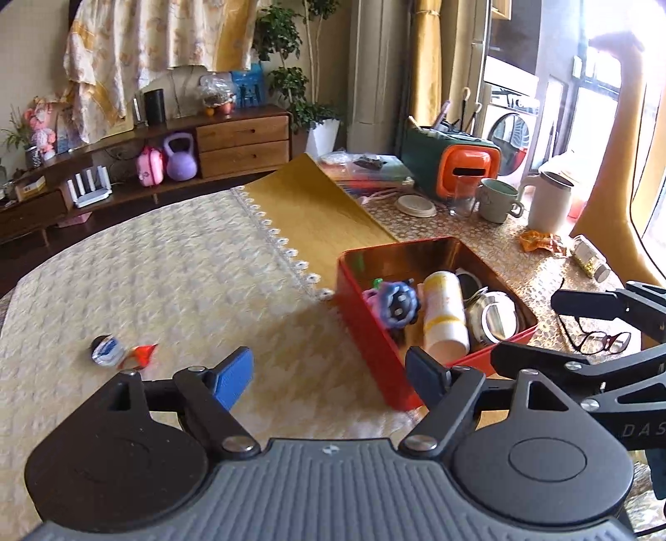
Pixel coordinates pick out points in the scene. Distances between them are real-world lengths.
distance from pixel (x=558, y=152) to pixel (x=533, y=231) is roughly 97.7 in
distance from pixel (x=486, y=43) to pixel (x=103, y=238) is roughly 71.5 in
distance from pixel (x=202, y=412) to pixel (x=286, y=366) is roughly 9.6 in
In this image, the depth of pixel (x=533, y=231) is roughly 20.9 in.
Pixel (x=467, y=48) lies at roughly 47.5 in from the camera.
